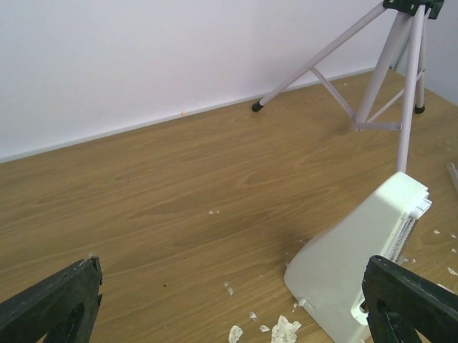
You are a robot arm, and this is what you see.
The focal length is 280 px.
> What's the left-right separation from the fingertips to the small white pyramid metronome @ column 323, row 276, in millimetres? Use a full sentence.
The left/right displacement of the small white pyramid metronome relative to the tool tip is 98 mm right.
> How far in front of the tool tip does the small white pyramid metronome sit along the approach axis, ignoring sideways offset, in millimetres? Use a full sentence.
Along the gripper's pointing direction, the small white pyramid metronome lies ahead of the fingertips by 142 mm.
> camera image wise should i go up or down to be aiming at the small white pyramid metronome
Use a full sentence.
In the wrist camera frame, the gripper points at the small white pyramid metronome by going down.
